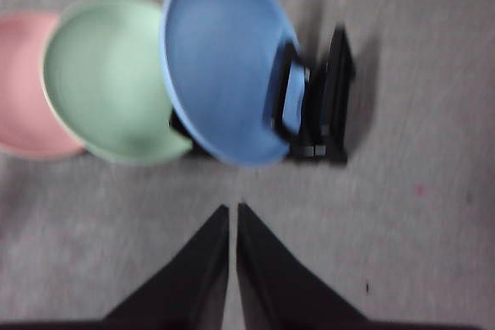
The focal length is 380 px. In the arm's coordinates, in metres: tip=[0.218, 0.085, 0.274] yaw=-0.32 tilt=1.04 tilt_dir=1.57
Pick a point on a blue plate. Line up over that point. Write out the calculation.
Blue plate: pixel (225, 27)
Going straight down, the gripper lands at: (371, 318)
Offset right in the picture: about -0.070 m
Offset up in the picture: about 0.243 m
Picture right, in the arm's axes = (cos(yaw), sin(yaw)) = (cos(-0.32), sin(-0.32)) = (0.949, -0.315)
Picture up, in the arm's axes = (-sin(yaw), cos(yaw)) = (0.315, 0.949)
Move = offset right * picture right + offset up * picture up = -0.070 * (0.949, -0.315) + 0.243 * (0.315, 0.949) = (0.010, 0.253) m
Target = tip + move = (0.218, 0.085) + (0.010, 0.253) = (0.228, 0.338) m
Length of the move = sqrt(0.010^2 + 0.253^2) = 0.253 m
Lined up to begin with (within 0.02 m)? 0.253 >= 0.02, so no
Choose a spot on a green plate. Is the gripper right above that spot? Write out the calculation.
Green plate: pixel (105, 92)
Going straight down, the gripper lands at: (371, 318)
Offset right in the picture: about -0.230 m
Offset up in the picture: about 0.225 m
Picture right, in the arm's axes = (cos(yaw), sin(yaw)) = (cos(-0.32), sin(-0.32)) = (0.949, -0.315)
Picture up, in the arm's axes = (-sin(yaw), cos(yaw)) = (0.315, 0.949)
Move = offset right * picture right + offset up * picture up = -0.230 * (0.949, -0.315) + 0.225 * (0.315, 0.949) = (-0.147, 0.286) m
Target = tip + move = (0.218, 0.085) + (-0.147, 0.286) = (0.071, 0.371) m
Length of the move = sqrt((-0.147)^2 + 0.286^2) = 0.322 m
Lined up (within 0.02 m)? 0.322 >= 0.02, so no
